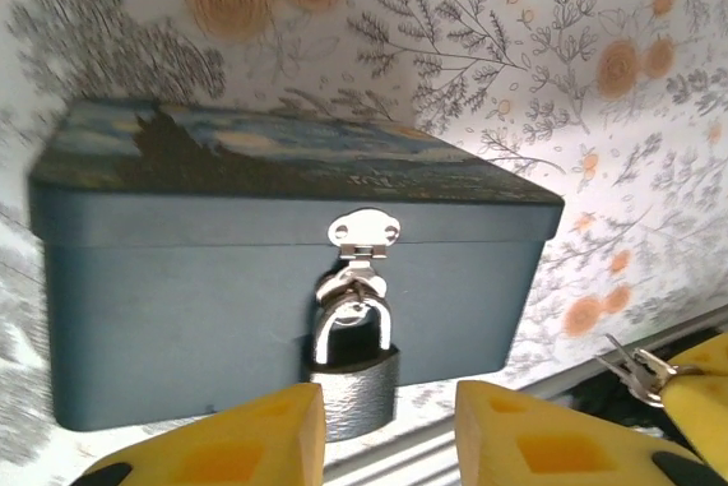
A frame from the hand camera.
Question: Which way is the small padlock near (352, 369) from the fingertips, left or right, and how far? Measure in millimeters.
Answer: 11mm to the left

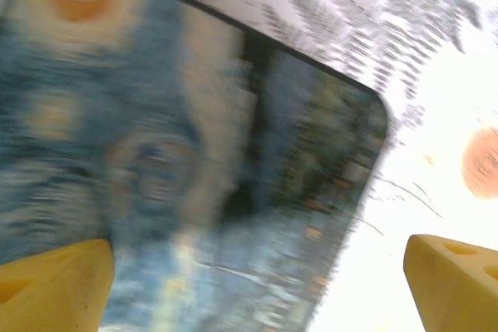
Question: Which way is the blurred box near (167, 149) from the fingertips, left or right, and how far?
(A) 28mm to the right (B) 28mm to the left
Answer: (B) 28mm to the left

